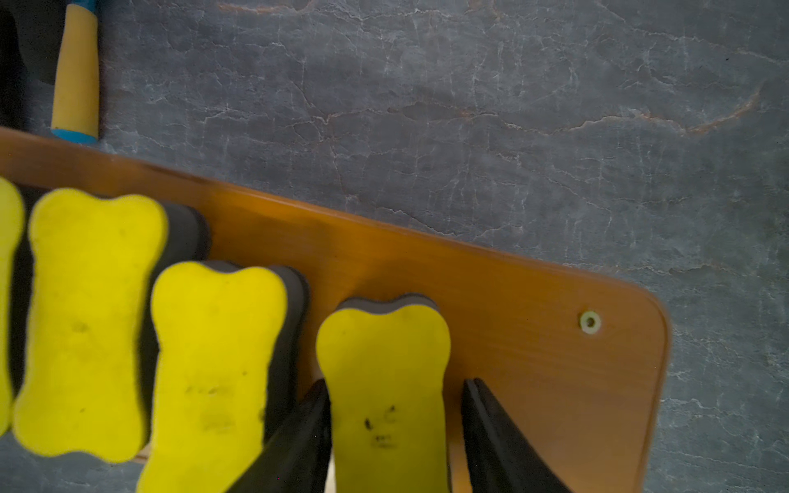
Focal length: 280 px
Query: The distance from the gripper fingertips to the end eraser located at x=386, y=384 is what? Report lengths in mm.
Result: 22 mm
